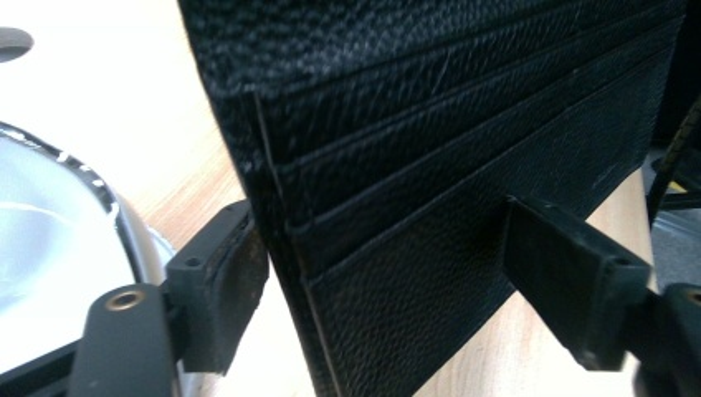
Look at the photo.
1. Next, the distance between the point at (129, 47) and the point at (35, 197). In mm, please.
~201 mm
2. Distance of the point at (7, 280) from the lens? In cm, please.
~15.9 cm
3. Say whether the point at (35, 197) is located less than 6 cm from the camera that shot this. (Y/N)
N
